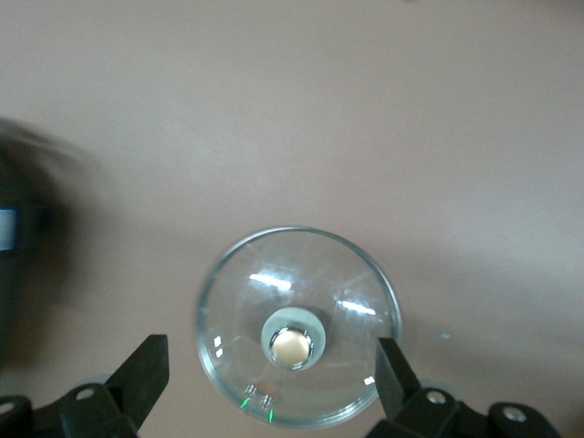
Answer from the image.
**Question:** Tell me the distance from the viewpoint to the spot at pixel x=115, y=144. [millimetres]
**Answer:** 432 millimetres

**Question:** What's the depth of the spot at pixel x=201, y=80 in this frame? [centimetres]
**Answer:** 41.9 centimetres

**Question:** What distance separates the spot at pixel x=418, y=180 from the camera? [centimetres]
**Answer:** 40.5 centimetres

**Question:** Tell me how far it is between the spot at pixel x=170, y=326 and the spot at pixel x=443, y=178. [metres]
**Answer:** 0.372 metres

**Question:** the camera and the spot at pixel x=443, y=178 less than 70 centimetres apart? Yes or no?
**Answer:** yes

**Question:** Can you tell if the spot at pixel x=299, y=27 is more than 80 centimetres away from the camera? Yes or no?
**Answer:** no

